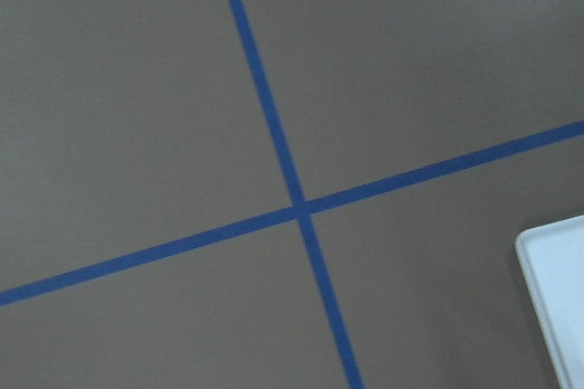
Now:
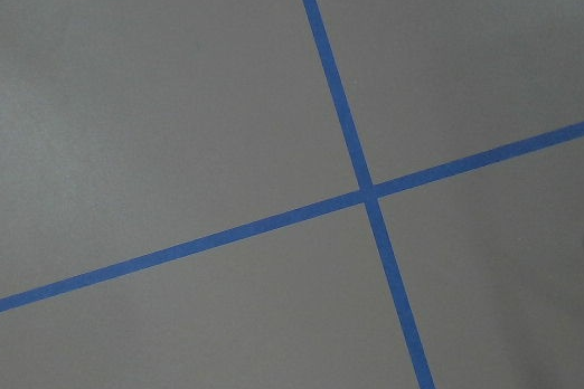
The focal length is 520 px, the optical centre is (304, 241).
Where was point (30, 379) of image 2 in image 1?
out of view
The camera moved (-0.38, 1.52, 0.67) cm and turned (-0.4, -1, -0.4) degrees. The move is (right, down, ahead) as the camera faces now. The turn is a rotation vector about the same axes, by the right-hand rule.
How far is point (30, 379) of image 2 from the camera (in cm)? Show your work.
Match in image 1: out of view, so can't triangulate
Estimated depth ~ 39.7 cm
